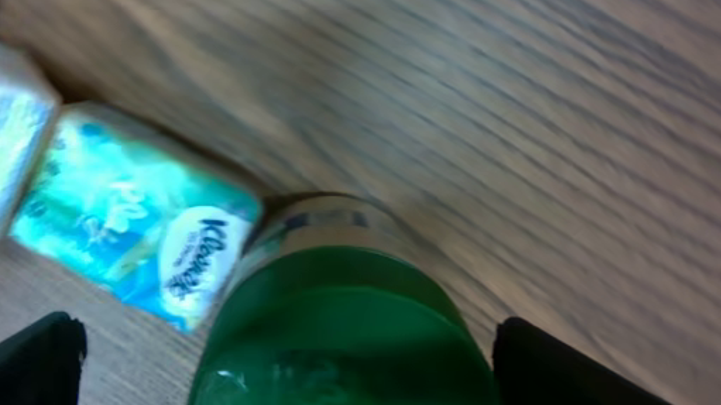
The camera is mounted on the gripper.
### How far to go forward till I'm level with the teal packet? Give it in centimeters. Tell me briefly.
About 5.6 cm.

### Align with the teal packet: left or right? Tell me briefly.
Left, that's it.

